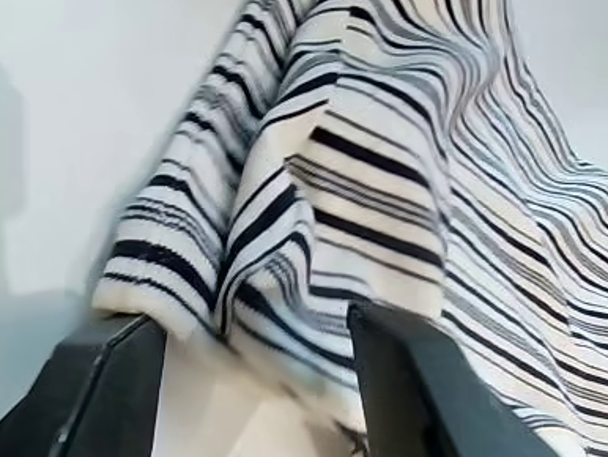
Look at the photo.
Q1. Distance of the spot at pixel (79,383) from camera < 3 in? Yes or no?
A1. Yes.

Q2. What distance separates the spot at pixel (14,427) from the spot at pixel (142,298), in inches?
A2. My estimate is 1.5 in.

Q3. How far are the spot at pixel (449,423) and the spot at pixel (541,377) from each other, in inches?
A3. Approximately 7.2 in.

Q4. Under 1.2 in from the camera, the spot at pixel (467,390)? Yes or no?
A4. No.

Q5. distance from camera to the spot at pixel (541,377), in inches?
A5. Roughly 8.5 in.

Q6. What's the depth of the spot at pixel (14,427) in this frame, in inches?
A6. Approximately 2.1 in.

